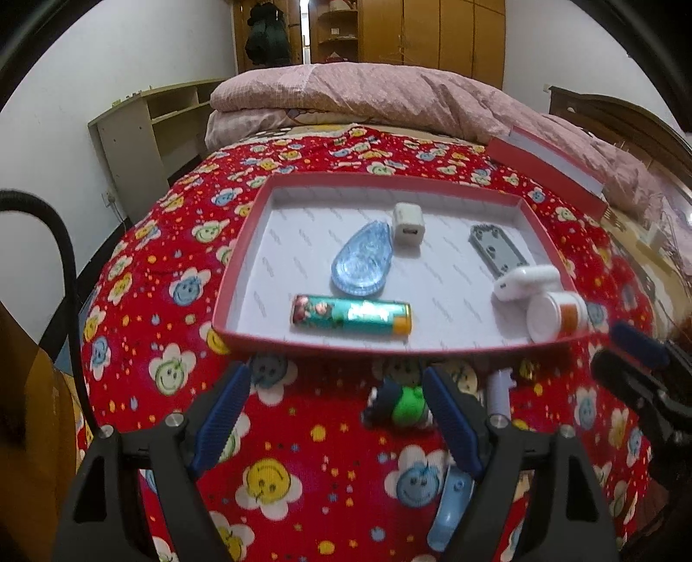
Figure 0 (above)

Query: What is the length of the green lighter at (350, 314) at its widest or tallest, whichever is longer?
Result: 3.1 inches.
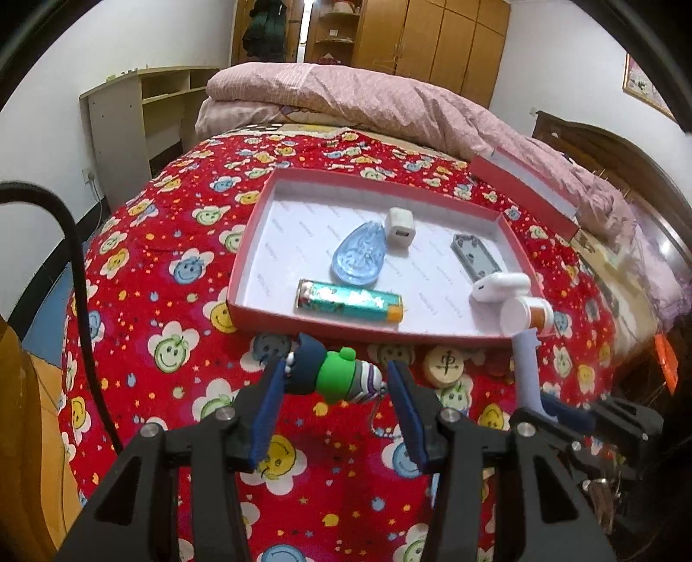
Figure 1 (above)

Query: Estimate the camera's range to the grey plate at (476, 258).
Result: 10.1 inches.
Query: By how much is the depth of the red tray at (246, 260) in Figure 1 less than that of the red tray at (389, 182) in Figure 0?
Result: 1.9 inches.
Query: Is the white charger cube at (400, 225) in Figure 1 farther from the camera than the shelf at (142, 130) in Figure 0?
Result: No.
